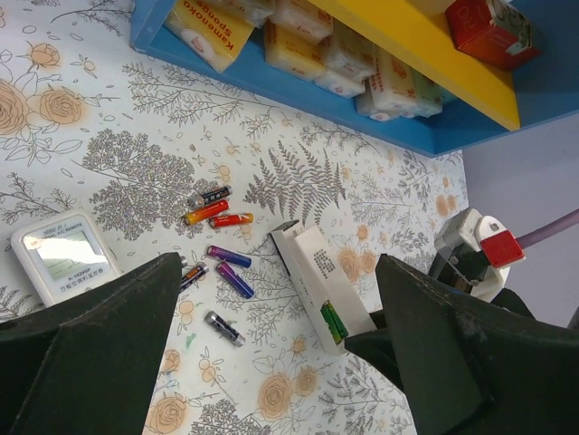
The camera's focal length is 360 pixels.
For the fingertips to be even with the green battery seen at (327, 314), the arm must advance 3.1 inches.
To line the gripper up with the green battery seen at (327, 314), it needs to move 1.9 inches right.
